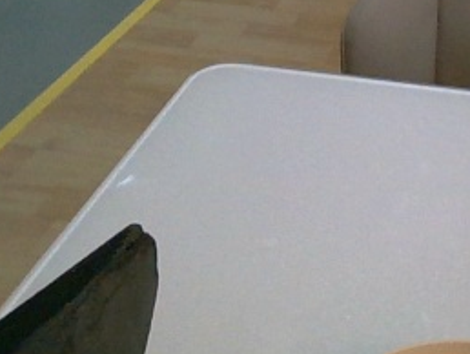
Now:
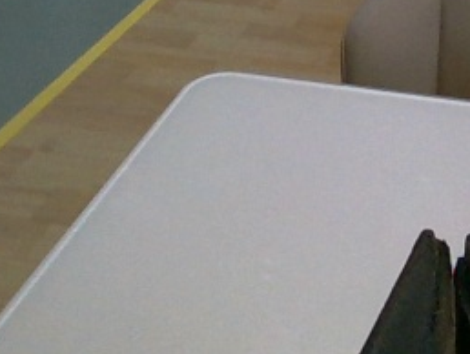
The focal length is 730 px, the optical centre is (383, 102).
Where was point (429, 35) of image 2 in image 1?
[426, 27]
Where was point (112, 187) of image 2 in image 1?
[119, 172]
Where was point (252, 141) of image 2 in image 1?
[255, 129]
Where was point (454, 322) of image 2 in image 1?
on the gripper
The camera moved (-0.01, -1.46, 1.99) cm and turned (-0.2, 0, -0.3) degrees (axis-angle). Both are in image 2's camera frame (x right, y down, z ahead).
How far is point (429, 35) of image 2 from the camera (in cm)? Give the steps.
In image 1: (426, 27)
Lens distortion: small
Without the rotation = (426, 27) rotated by (0.2, 0, 0.3) degrees = (426, 25)
Parallax in y = 25 − 35 = -10 px
Pixels from centre = 25 − 102 = -77 px
Depth = (focal length × move down − pixels from centre × move ahead) / parallax = (730 × (-1.46) − (-77) × 1.99) / (-10) = (-1065.8 − (-153.23)) / (-10) = -912.57 / (-10) = 91.3 cm
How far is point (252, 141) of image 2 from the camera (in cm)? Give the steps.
In image 1: (255, 129)
Lens distortion: small
Without the rotation = (255, 129) rotated by (0.2, 0, 0.3) degrees = (255, 126)
Parallax in y = 126 − 141 = -15 px
Pixels from centre = 126 − 102 = 24 px
Depth = (focal length × move down − pixels from centre × move ahead) / parallax = (730 × (-1.46) − 24 × 1.99) / (-15) = (-1065.8 − 47.76) / (-15) = -1113.56 / (-15) = 74.2 cm
